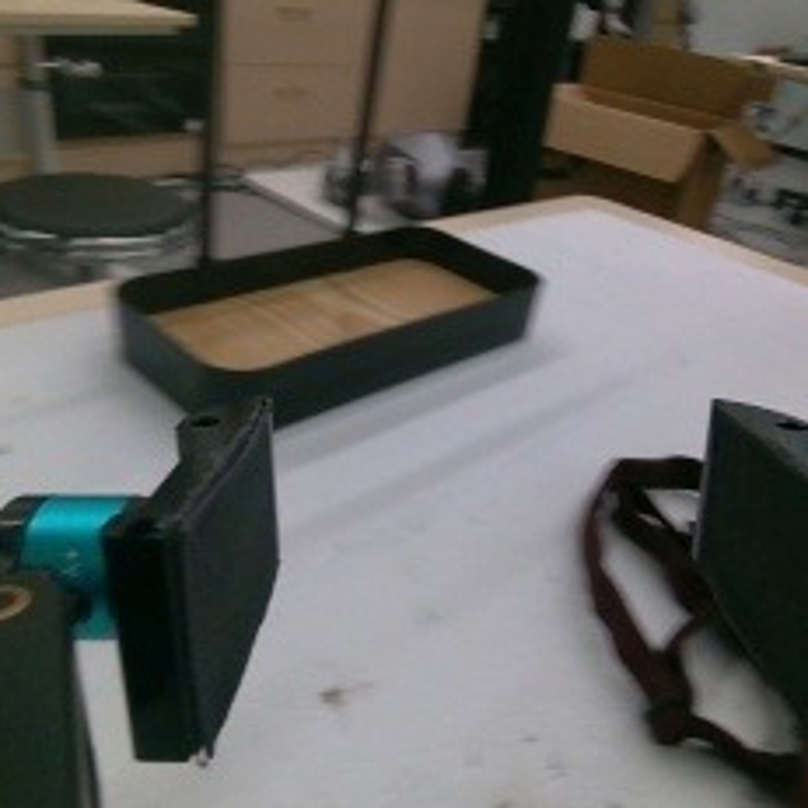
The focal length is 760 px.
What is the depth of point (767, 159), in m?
1.97
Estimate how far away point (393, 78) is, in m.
3.19
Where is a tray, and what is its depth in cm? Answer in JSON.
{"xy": [309, 323], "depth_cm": 36.3}
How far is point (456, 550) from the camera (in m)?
0.25
